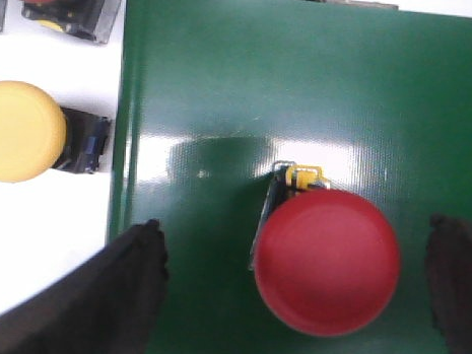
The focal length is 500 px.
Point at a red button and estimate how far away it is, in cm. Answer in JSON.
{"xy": [327, 266], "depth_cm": 13.4}
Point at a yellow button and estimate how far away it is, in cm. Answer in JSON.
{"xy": [17, 124], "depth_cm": 18.6}
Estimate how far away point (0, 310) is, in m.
0.254
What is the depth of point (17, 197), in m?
0.256
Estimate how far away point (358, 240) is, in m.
0.136
